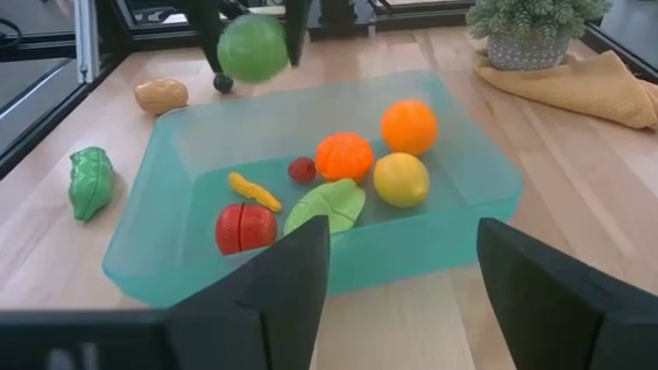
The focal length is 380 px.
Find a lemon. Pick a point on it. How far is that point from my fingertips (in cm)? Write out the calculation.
Where the fingertips would meet: pixel (408, 239), depth: about 10.9 cm
Lemon: pixel (400, 173), depth: about 29.5 cm
Ahead = object depth - fingertip depth = 29.5 - 10.9 = 18.6 cm
Right of the fingertips: about 1.2 cm
Down from the fingertips: about -1.9 cm
Straight-line distance = sqrt(ahead^2 + right^2 + down^2) = sqrt(18.6^2 + 1.2^2 + (-1.9)^2) = 18.7 cm
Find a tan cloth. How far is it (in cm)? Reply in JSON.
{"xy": [591, 86], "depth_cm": 40.9}
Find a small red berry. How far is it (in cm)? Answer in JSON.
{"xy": [301, 170], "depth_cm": 34.0}
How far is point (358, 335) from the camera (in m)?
0.234
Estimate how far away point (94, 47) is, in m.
0.557
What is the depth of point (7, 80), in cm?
260.2
